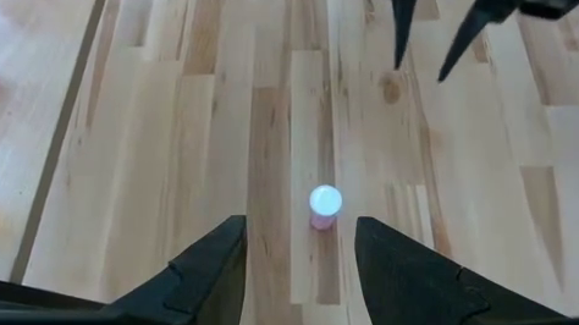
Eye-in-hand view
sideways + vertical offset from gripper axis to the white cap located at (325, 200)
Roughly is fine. right by 3 centimeters; down by 8 centimeters
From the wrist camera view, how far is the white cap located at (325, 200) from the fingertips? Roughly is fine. 22 centimeters
